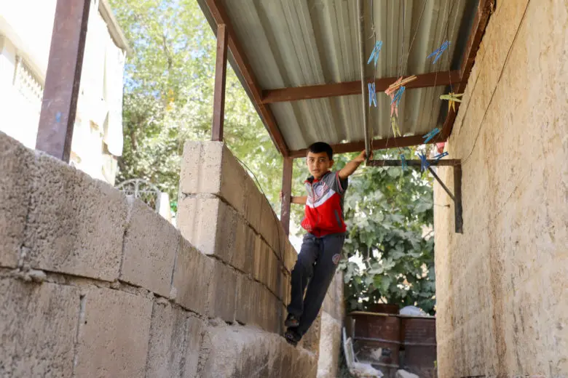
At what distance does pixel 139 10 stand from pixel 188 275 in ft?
60.2

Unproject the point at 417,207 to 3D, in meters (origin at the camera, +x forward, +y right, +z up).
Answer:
(10.83, 2.56, -0.36)

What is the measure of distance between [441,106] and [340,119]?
0.99m

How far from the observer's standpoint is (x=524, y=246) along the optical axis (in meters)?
2.84

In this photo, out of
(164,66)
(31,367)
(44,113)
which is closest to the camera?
(31,367)

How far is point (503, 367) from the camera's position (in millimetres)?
3332

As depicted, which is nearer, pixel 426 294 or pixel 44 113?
pixel 44 113

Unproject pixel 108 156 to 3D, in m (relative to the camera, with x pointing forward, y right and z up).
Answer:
(11.45, -3.55, 0.66)

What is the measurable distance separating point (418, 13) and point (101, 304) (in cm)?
308

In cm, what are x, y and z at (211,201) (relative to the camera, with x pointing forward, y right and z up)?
(313, -40, -7)

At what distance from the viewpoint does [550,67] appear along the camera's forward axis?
7.86ft

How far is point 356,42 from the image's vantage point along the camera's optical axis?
4.25 metres

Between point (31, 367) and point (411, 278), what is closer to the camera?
point (31, 367)

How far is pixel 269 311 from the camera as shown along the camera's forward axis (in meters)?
4.72

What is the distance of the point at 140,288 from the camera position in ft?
7.25

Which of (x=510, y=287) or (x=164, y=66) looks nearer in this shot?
(x=510, y=287)

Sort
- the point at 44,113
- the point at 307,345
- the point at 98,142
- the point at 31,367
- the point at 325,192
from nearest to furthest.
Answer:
the point at 31,367
the point at 44,113
the point at 325,192
the point at 307,345
the point at 98,142

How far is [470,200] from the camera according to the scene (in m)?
4.44

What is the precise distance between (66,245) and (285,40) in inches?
119

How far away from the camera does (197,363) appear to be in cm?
291

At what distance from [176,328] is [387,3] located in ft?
8.38

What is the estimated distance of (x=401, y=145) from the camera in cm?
604

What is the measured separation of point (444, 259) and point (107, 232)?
16.6ft
